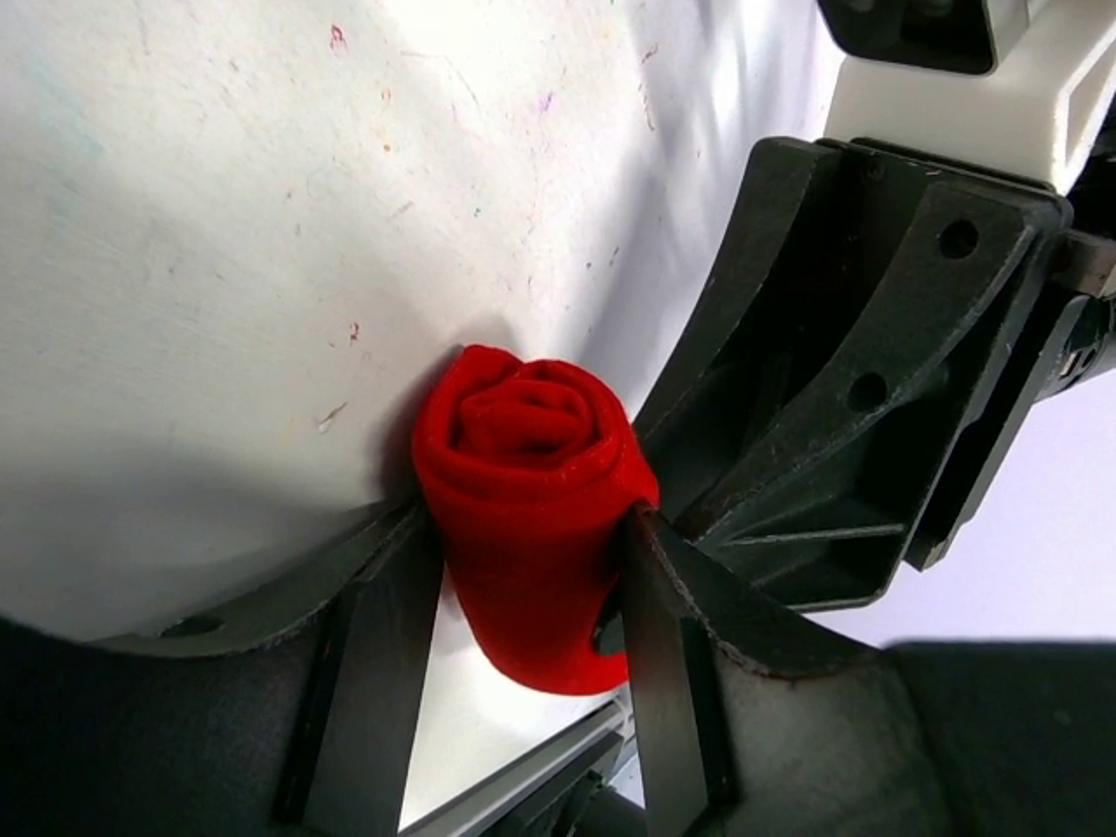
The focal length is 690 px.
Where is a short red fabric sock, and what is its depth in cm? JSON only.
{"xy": [532, 469], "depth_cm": 11.9}
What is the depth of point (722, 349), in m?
0.163
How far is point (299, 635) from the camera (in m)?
0.070
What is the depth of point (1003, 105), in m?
0.141
